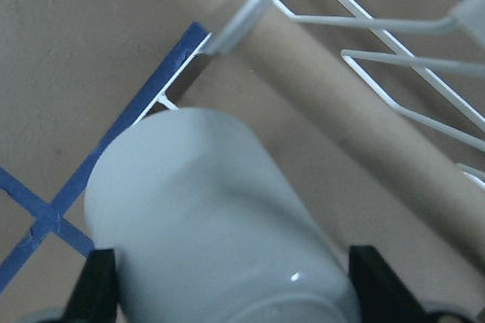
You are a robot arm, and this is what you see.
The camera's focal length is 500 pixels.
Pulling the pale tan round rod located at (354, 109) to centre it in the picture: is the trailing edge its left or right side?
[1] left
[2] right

2

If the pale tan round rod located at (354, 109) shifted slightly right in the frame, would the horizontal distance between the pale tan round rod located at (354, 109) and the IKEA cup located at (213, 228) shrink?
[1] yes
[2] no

2

